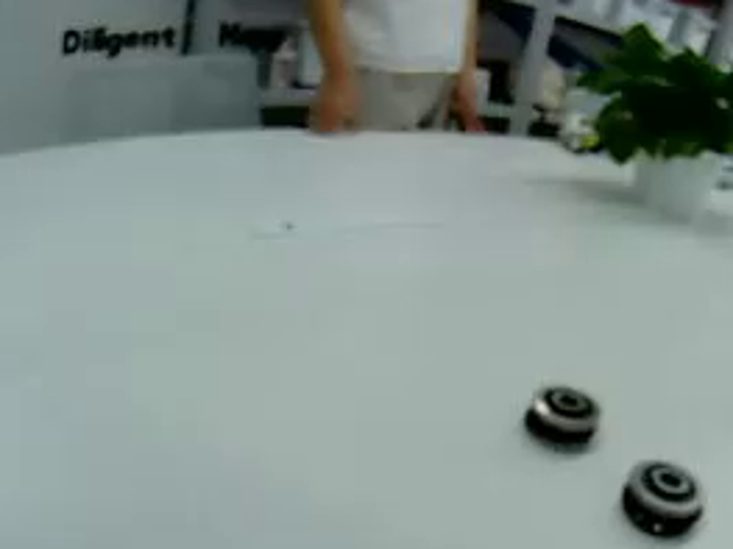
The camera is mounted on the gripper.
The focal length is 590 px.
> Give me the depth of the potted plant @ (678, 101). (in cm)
Estimated at 78.7 centimeters.
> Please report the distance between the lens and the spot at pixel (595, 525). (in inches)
Depth: 9.9 inches.
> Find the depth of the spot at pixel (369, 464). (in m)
About 0.292 meters.
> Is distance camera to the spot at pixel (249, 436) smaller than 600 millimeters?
Yes.
